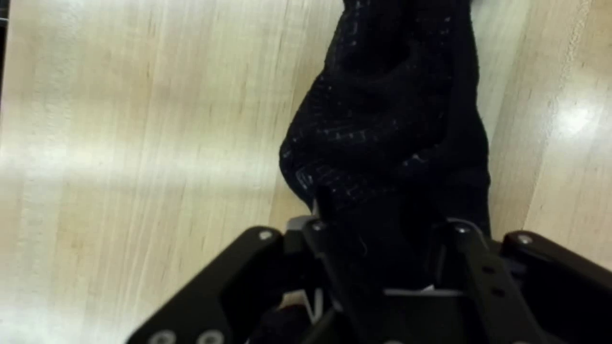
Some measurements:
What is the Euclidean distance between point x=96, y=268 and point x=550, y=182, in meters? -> 0.265 meters
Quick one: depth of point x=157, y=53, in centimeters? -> 19.9 centimeters
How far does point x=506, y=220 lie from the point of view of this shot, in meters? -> 0.183 meters
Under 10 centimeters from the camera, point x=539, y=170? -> no
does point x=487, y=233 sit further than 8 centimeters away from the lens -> yes
